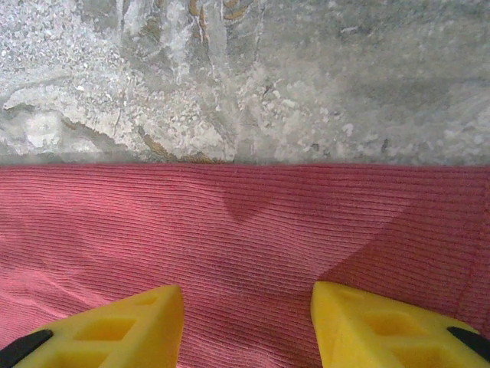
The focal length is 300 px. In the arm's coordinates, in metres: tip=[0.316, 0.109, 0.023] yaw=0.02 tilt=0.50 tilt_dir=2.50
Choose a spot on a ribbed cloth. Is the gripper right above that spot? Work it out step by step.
Ribbed cloth: at (246, 237)
Where the gripper would land: (257, 287)
Error right in the picture ≈ -0.003 m
Error up in the picture ≈ 0.018 m
Picture right, in the arm's axes = (cos(yaw), sin(yaw)) = (cos(0.02), sin(0.02)) = (1.000, 0.020)
Picture up, in the arm's axes = (-sin(yaw), cos(yaw)) = (-0.020, 1.000)
Move = error right * picture right + error up * picture up = -0.003 * (1.000, 0.020) + 0.018 * (-0.020, 1.000) = (-0.003, 0.018) m
Target = tip + move = (0.316, 0.109) + (-0.003, 0.018) = (0.313, 0.127) m
Distance to move = sqrt((-0.003)^2 + 0.018^2) = 0.018 m
Lined up (within 0.02 m)? 0.018 < 0.02, so yes
